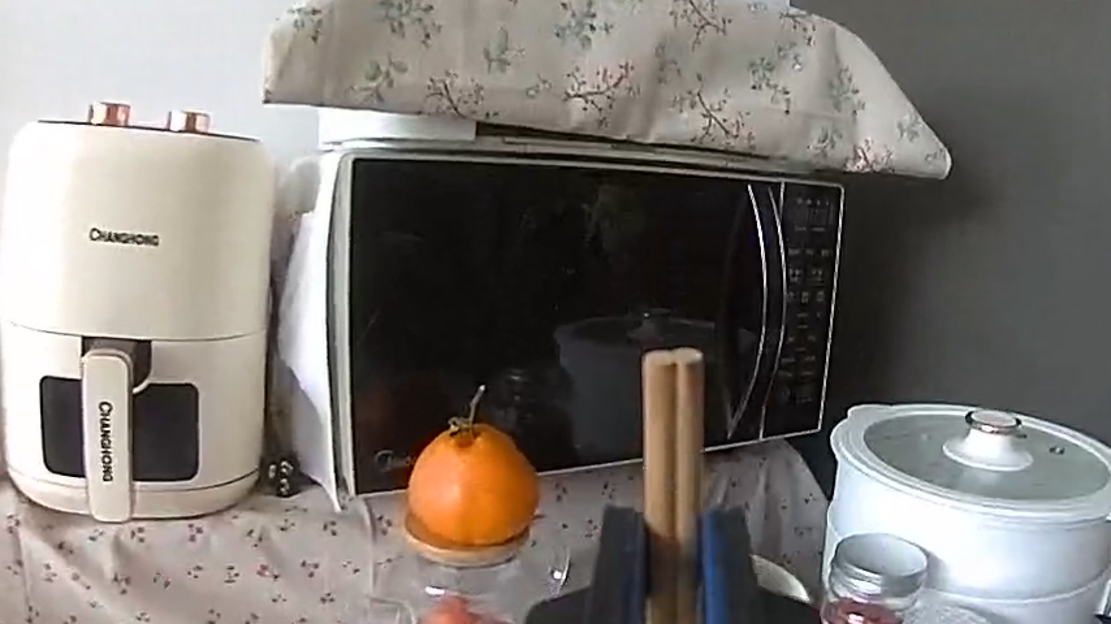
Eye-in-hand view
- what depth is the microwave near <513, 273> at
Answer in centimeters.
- Estimated at 56.5 centimeters.
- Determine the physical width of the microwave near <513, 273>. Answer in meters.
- About 0.253 meters.
